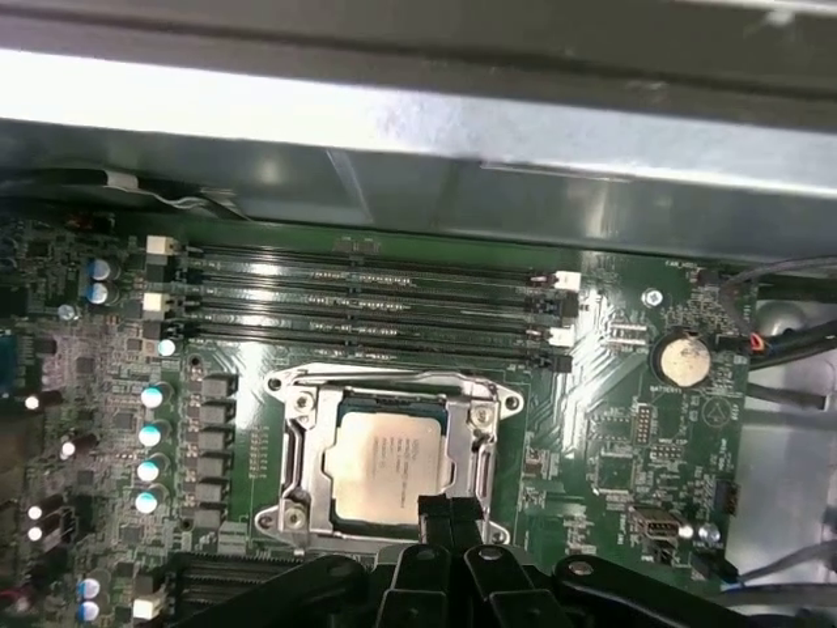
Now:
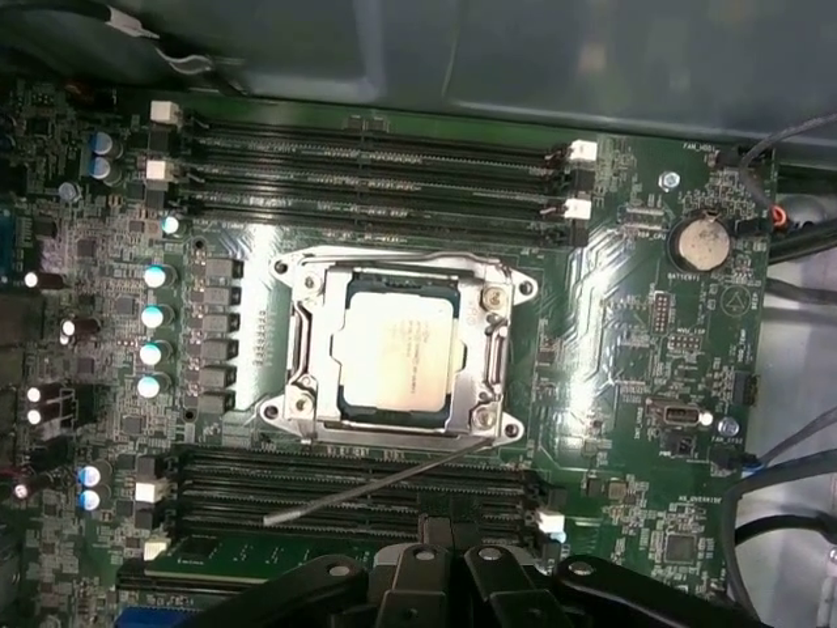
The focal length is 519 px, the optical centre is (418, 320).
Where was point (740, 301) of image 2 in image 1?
[721, 412]
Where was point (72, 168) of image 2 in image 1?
[71, 288]
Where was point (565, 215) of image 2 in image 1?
[549, 341]
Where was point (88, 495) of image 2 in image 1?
[87, 606]
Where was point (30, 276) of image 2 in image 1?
[32, 399]
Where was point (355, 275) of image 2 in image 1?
[346, 393]
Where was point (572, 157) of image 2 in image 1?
[556, 286]
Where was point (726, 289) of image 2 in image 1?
[707, 401]
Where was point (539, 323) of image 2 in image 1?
[525, 436]
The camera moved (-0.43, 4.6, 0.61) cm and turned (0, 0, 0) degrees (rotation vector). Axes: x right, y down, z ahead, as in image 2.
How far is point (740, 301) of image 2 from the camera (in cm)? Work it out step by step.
Same point in image 1: (721, 412)
Lens distortion: small
With the camera's turn undone = (721, 412) rotated by (0, 0, 0) degrees = (721, 412)
Parallax in y = 412 - 301 = 111 px
Pixels from centre = 412 - 320 = 92 px
Depth = (focal length * move down - pixels from centre * move ahead) / parallax = (519 * 4.6 - 92 * 0.61) / 111 = (2387.4 - 56.12) / 111 = 2331.28 / 111 = 21.0 cm
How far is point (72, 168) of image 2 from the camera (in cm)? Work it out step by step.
Same point in image 1: (71, 288)
Lens distortion: small
With the camera's turn undone = (71, 288) rotated by (0, 0, 0) degrees = (71, 288)
Parallax in y = 288 - 168 = 120 px
Pixels from centre = 288 - 320 = -32 px
Depth = (focal length * move down - pixels from centre * move ahead) / parallax = (519 * 4.6 - (-32) * 0.61) / 120 = (2387.4 - (-19.52)) / 120 = 2406.92 / 120 = 20.1 cm
